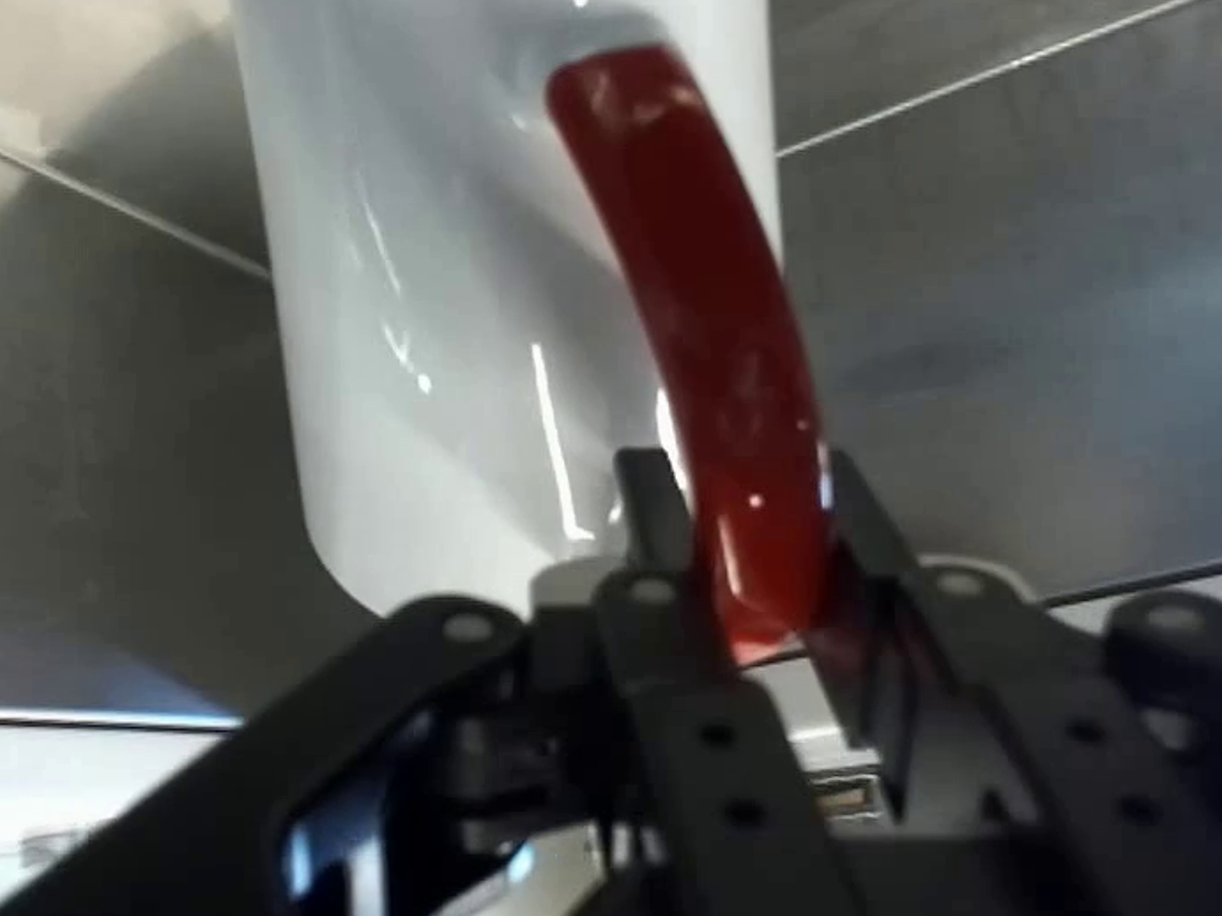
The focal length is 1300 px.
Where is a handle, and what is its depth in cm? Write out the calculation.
Position in the image: (722, 255)
Endpoints: (657, 363), (794, 317)
Size in pixels = √((794 − 657)² + (363 − 317)²) = 145 px
Actual size ≈ 1.6 cm
Depth = focal length × actual size ÷ size in pixels = 1300 × 1.6 ÷ 145 = 14.3 cm
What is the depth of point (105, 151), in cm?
35.4
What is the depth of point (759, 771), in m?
0.093
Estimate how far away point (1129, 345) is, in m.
0.324
